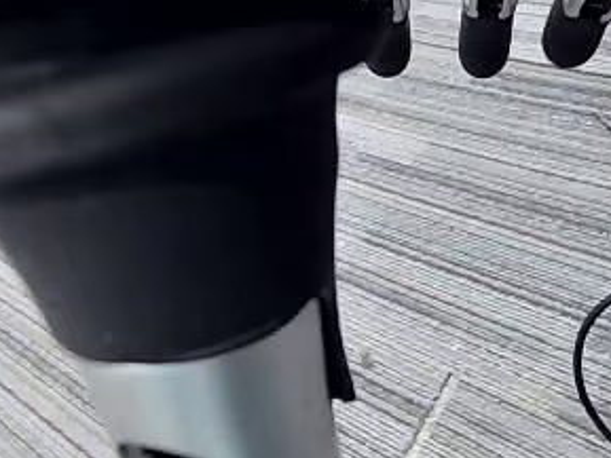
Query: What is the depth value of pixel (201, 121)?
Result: 2.1 inches
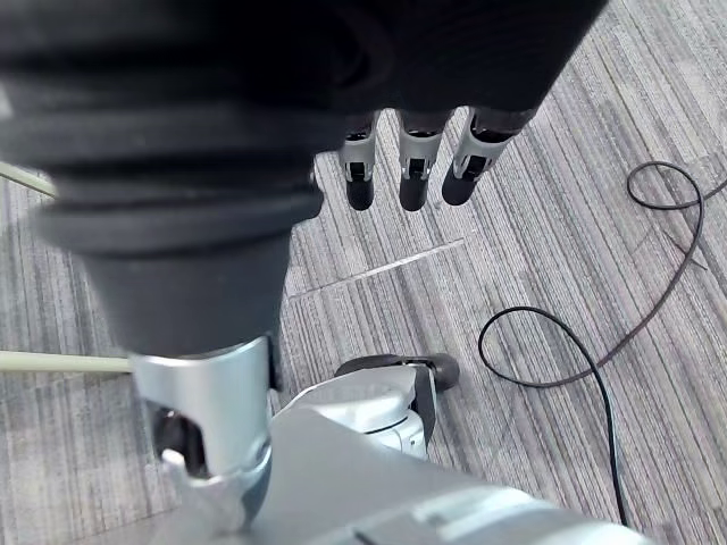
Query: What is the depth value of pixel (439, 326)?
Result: 21.1 inches
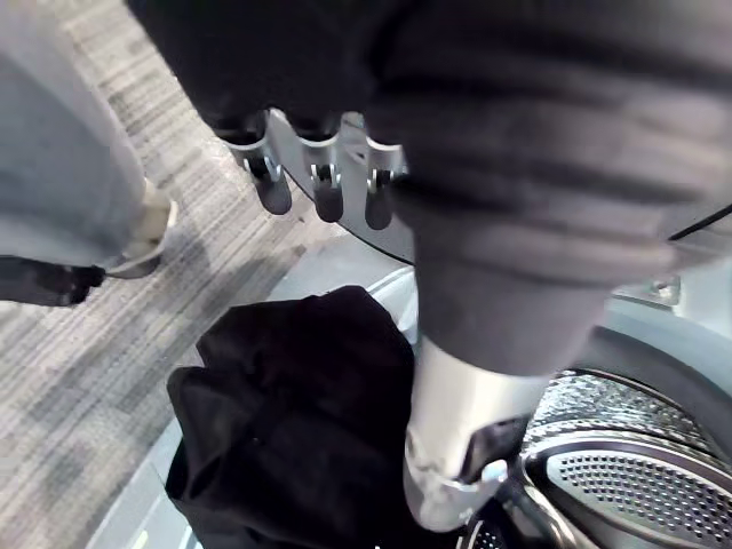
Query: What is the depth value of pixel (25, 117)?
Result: 4.3 inches
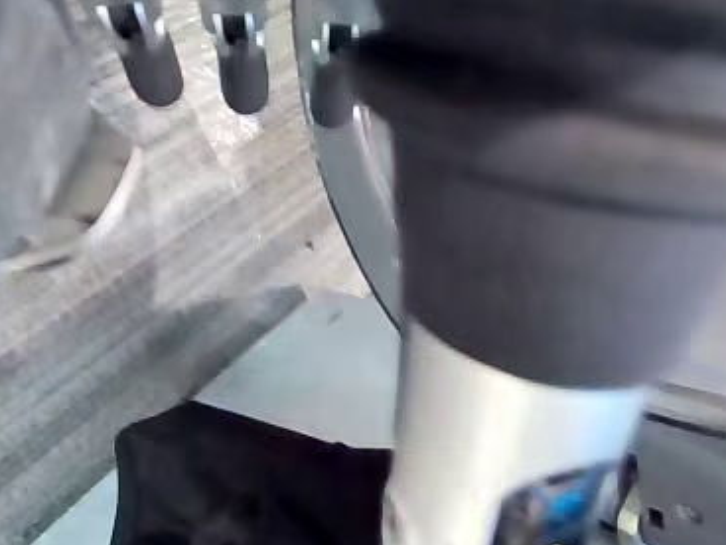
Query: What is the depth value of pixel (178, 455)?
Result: 14.7 inches
